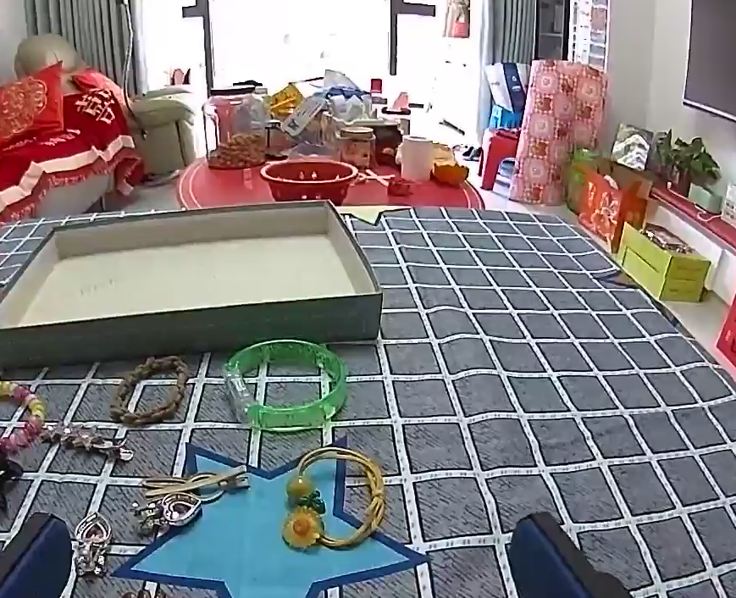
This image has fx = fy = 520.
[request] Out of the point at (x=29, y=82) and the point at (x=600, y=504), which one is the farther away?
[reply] point at (x=29, y=82)
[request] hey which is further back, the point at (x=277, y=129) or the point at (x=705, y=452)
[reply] point at (x=277, y=129)
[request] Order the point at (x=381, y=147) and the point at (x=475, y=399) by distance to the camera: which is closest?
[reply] point at (x=475, y=399)
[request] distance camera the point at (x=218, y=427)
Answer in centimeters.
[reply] 27.6
